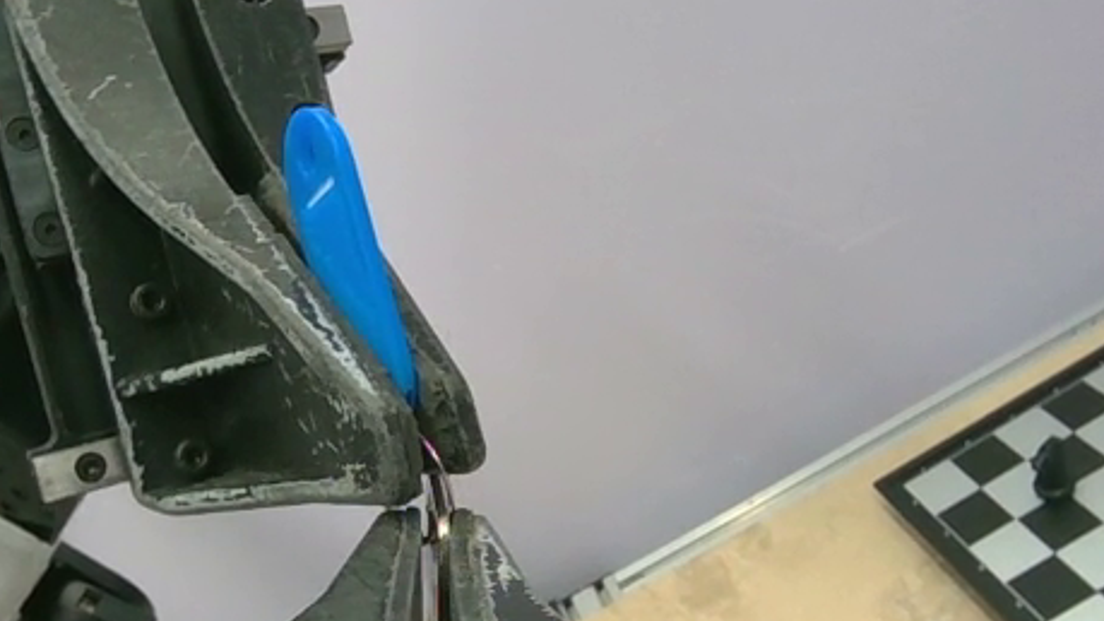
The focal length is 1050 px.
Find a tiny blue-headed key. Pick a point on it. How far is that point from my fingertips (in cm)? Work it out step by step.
Where the fingertips would meet: pixel (431, 591), depth: about 14.8 cm
Tiny blue-headed key: pixel (323, 176), depth: about 14.8 cm
Forward = object depth - fingertip depth = 14.8 - 14.8 = 0.0 cm
Right of the fingertips: about -1.5 cm
Down from the fingertips: about -5.9 cm
Straight-line distance = sqrt(forward^2 + right^2 + down^2) = sqrt(0.0^2 + (-1.5)^2 + (-5.9)^2) = 6.1 cm
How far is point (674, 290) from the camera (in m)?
0.765
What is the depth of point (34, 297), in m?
0.205
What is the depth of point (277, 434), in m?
0.173
